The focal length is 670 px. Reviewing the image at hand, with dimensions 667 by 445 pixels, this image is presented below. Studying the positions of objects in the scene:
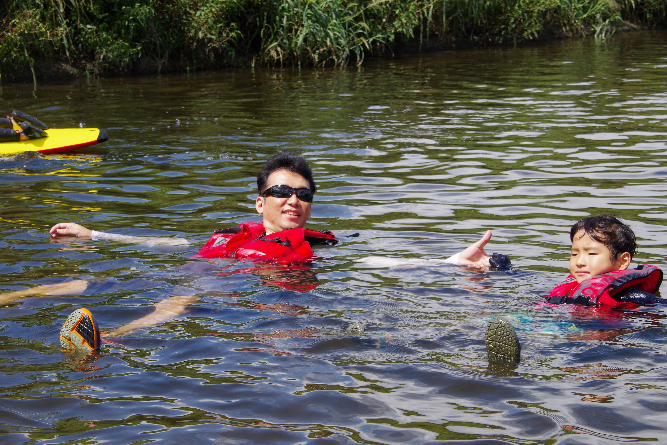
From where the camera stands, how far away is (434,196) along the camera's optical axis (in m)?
7.05

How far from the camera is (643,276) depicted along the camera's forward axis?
4.09 meters

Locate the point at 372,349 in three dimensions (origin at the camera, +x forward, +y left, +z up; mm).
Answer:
(3484, -203, -657)

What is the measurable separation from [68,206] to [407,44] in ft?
50.8

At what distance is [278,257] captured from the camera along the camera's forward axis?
5.05 m

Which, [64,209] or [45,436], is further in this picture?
[64,209]

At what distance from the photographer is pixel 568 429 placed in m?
2.63

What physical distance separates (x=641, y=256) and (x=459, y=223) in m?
1.65

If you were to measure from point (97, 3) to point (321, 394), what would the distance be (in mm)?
15632

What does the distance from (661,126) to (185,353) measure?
27.0ft

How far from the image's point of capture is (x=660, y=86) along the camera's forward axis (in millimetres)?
12531

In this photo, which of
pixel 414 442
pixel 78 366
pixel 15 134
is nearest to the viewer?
pixel 414 442

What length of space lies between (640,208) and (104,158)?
6647 millimetres

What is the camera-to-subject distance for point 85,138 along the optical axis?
9.33 metres

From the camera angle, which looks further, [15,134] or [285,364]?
[15,134]

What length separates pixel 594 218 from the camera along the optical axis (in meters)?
4.38

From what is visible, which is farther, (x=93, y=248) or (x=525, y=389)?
(x=93, y=248)

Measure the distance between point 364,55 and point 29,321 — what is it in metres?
16.7

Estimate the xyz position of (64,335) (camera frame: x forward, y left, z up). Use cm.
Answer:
(340, 136, -57)

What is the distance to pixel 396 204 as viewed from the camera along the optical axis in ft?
22.4

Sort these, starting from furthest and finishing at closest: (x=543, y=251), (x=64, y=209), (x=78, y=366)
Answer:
(x=64, y=209) > (x=543, y=251) > (x=78, y=366)

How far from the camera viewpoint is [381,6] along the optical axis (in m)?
17.9

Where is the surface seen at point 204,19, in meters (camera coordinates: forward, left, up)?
(17.31, 3.31, 5.22)
